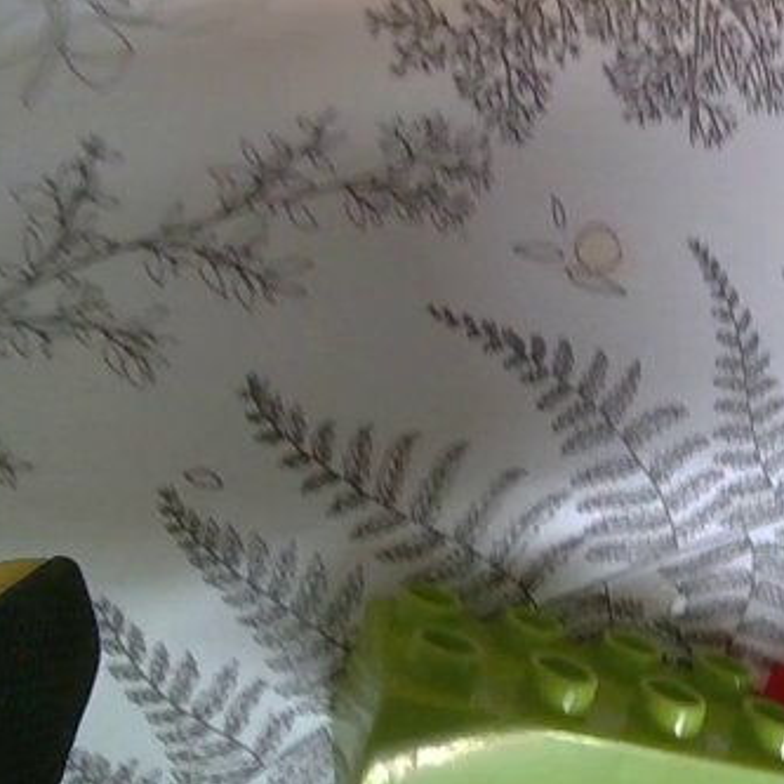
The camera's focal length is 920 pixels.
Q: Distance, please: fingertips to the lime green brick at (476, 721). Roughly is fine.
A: roughly 3 centimetres
